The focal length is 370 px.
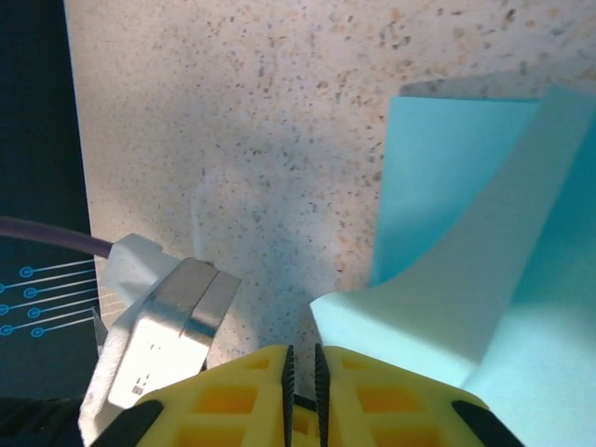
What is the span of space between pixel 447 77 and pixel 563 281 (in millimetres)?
65

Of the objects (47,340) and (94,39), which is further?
(47,340)

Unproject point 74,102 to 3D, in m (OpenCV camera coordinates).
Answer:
(-0.330, -0.183, 0.531)

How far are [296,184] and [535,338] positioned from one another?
0.356ft

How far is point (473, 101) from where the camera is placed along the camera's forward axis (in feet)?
0.340

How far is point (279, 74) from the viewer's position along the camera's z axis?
0.167 meters

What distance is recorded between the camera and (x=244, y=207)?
20.7cm

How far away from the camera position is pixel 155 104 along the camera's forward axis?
289mm

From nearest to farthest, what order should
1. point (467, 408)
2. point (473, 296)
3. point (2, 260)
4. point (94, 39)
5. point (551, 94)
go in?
point (467, 408) < point (551, 94) < point (473, 296) < point (94, 39) < point (2, 260)

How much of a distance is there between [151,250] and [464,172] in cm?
11.8

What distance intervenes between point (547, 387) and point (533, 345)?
0.012 metres

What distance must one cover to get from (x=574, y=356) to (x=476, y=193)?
0.049 metres

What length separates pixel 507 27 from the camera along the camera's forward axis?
0.310ft

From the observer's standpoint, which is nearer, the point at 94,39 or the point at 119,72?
the point at 119,72

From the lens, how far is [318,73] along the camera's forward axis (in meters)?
0.148

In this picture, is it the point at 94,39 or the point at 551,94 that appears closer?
the point at 551,94

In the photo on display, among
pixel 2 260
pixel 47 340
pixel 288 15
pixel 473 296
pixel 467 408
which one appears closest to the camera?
pixel 467 408

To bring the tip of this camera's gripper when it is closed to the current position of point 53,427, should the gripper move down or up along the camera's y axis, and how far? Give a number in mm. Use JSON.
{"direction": "down", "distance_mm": 48}

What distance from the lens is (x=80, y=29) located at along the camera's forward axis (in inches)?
17.22

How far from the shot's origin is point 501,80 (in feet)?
0.319

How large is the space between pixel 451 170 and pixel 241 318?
0.162 metres

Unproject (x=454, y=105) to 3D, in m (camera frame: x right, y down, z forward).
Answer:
(0.046, -0.036, 0.108)

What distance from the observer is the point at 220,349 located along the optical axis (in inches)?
10.27

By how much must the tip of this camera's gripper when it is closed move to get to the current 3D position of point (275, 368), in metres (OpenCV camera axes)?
(-0.006, -0.006, -0.018)

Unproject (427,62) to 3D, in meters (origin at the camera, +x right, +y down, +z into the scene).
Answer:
(0.040, -0.051, 0.112)

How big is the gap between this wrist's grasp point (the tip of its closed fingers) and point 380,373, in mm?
26

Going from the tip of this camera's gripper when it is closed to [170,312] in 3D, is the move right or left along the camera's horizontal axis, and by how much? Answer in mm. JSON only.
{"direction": "left", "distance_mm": 39}
